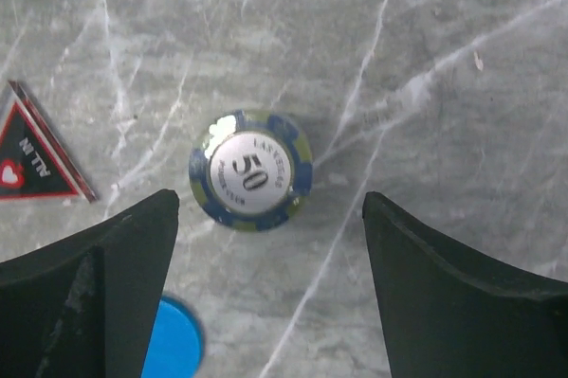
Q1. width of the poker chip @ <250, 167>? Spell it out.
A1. Four centimetres.

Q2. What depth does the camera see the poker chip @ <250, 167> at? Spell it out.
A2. Thirteen centimetres.

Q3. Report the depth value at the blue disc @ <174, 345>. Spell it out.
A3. Twenty centimetres.

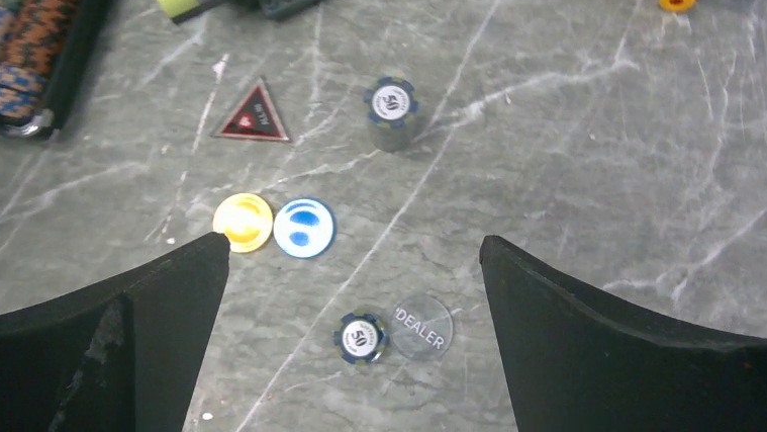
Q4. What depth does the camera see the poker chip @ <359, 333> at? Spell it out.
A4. Thirty-four centimetres.

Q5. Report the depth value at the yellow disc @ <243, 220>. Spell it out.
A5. Thirty-seven centimetres.

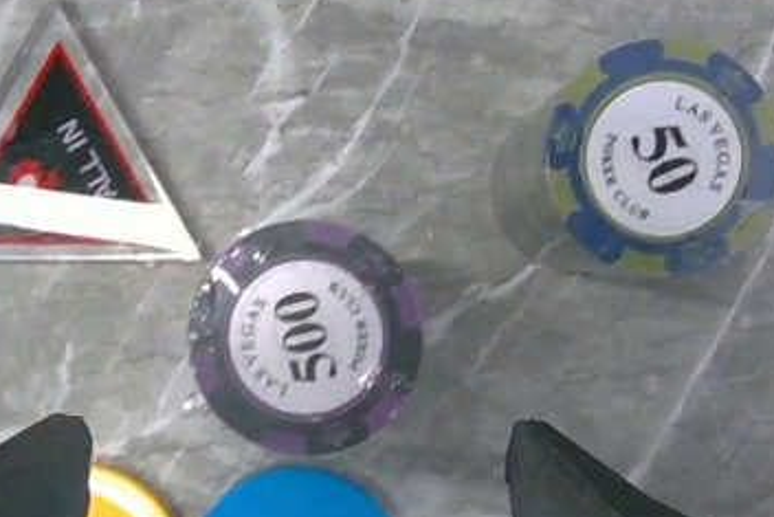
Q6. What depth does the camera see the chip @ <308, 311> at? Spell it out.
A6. Sixteen centimetres.

